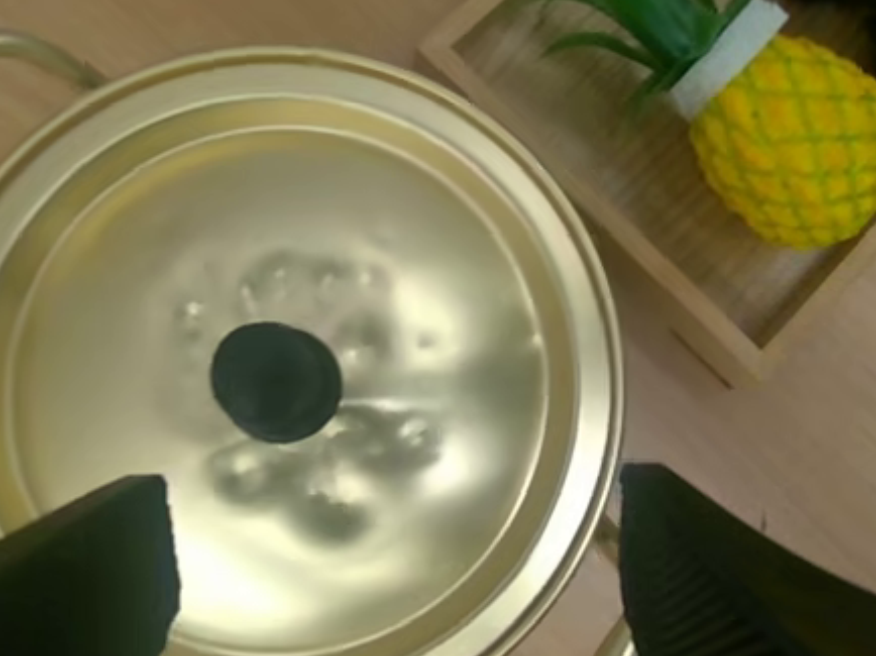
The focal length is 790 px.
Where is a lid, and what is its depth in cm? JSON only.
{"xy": [434, 311], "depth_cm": 19.9}
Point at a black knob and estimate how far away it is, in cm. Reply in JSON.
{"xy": [275, 380], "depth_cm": 16.6}
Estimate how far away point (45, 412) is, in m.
0.189
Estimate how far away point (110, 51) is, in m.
0.270
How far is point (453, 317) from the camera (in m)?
0.200
